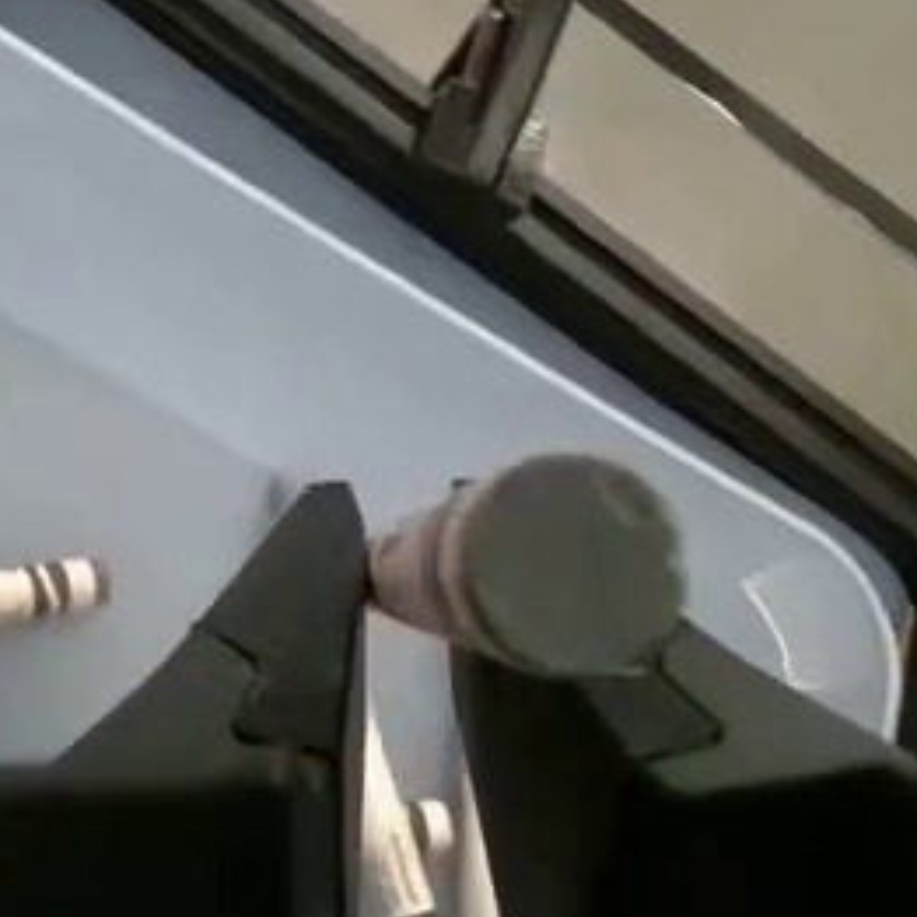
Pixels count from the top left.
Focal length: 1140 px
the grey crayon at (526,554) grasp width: 1.2 centimeters.
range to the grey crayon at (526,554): 6.5 centimeters.
